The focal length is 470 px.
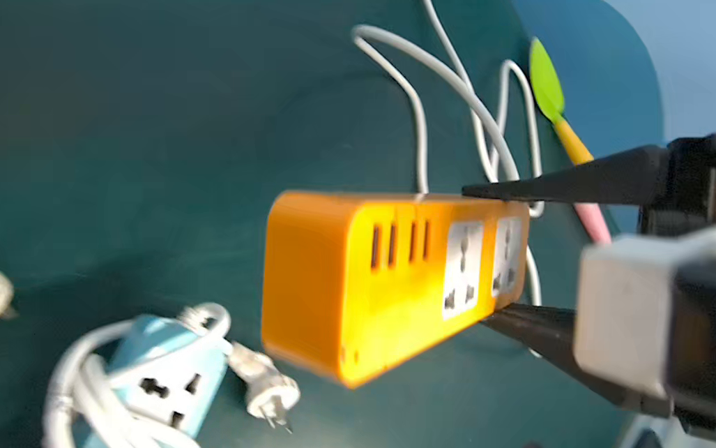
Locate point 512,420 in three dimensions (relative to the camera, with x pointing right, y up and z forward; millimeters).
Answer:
(141, -170, 472)

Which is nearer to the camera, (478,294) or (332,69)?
(478,294)

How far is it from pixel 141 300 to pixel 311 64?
23.4 cm

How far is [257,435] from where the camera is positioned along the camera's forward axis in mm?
318

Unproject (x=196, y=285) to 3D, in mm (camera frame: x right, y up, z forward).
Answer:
(-110, -38, 310)

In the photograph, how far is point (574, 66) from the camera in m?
0.671

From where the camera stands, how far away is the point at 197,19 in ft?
1.136

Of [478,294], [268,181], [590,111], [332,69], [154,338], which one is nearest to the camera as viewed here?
[478,294]

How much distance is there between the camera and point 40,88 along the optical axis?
270mm

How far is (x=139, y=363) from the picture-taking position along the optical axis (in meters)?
0.223

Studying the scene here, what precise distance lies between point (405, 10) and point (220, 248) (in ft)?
1.079

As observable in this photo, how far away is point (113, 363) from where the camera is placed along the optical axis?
22.7 centimetres

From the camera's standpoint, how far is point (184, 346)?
23.5 centimetres

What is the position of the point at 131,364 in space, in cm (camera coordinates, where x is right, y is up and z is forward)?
(-11.1, -6.3, 22.2)

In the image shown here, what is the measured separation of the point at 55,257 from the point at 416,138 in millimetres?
329

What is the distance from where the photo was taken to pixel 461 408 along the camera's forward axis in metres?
0.436

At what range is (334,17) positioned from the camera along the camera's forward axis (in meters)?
0.436

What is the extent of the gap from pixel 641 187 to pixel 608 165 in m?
0.014

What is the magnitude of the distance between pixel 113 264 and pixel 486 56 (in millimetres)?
482

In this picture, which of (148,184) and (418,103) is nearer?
(148,184)

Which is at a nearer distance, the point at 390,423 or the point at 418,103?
the point at 390,423

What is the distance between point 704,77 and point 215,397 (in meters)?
0.638

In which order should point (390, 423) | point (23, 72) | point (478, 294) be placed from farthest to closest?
1. point (390, 423)
2. point (23, 72)
3. point (478, 294)
